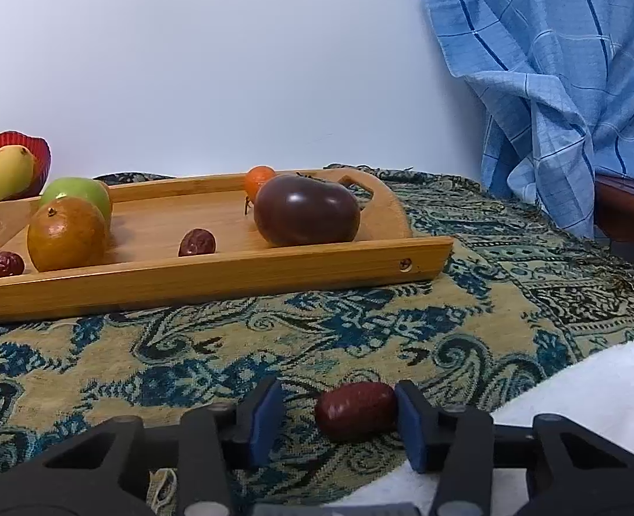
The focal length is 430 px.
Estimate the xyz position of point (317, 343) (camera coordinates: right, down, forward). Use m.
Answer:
(0.000, 0.041, 0.206)

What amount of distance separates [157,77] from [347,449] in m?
0.731

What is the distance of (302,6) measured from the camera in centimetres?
68.4

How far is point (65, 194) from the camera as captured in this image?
270 millimetres

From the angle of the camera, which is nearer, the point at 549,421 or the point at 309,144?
the point at 549,421

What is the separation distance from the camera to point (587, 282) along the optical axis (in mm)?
281

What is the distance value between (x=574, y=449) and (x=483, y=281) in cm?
20.7

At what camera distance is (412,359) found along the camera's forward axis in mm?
195

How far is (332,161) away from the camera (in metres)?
0.785

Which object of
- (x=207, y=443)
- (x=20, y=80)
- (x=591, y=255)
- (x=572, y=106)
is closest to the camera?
(x=207, y=443)

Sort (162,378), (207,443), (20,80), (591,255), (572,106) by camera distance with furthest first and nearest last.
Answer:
1. (20,80)
2. (572,106)
3. (591,255)
4. (162,378)
5. (207,443)

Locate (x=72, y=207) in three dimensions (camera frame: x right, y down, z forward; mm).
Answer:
(-146, -32, 229)

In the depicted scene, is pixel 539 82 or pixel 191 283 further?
pixel 539 82

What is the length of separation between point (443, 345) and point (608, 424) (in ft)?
0.307

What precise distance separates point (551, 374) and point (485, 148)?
0.669 m

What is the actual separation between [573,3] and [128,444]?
0.914 metres

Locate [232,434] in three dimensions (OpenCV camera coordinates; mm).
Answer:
(-19, 40, 91)

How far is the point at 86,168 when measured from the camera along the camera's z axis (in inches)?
28.14

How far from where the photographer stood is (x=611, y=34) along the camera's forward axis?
628mm

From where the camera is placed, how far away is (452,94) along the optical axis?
0.777 metres

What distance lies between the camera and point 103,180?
586 millimetres

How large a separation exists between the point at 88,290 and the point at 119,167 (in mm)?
591

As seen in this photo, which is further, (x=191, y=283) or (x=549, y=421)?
(x=191, y=283)
